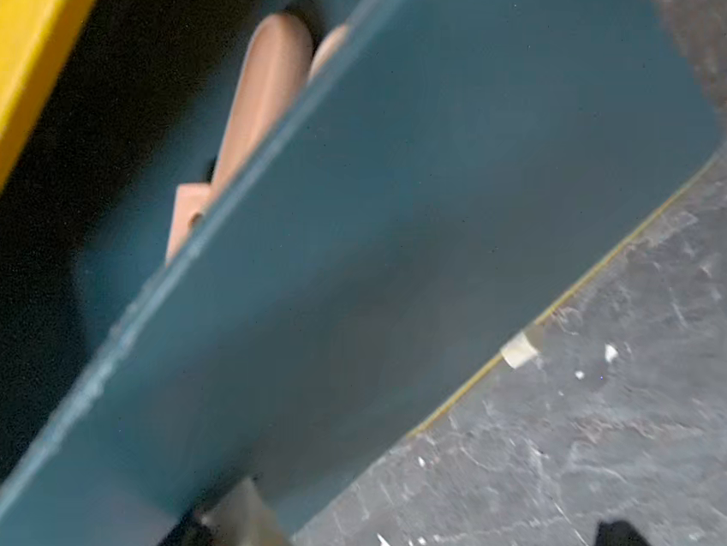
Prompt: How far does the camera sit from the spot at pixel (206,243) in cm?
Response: Around 6.6 cm.

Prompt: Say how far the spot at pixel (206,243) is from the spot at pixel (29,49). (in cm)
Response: Around 4.5 cm.

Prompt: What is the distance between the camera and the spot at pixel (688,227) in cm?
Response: Around 22.2 cm.

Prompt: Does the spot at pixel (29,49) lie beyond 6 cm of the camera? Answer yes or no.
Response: Yes.

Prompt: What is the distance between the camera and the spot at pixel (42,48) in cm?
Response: Around 8.5 cm.

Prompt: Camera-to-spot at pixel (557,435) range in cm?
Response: Around 25.1 cm.

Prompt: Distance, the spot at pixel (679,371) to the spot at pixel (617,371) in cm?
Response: Around 2.4 cm.

